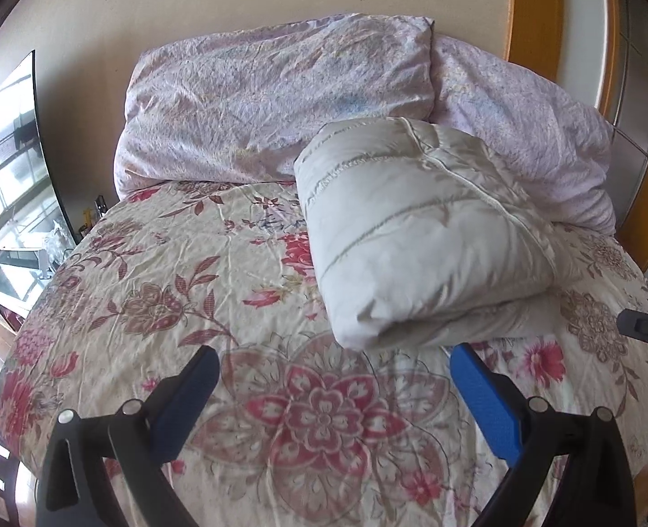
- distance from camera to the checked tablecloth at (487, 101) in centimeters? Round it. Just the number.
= no checked tablecloth visible
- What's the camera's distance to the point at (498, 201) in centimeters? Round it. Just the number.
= 22
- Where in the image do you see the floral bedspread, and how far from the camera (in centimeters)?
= (202, 292), 27cm
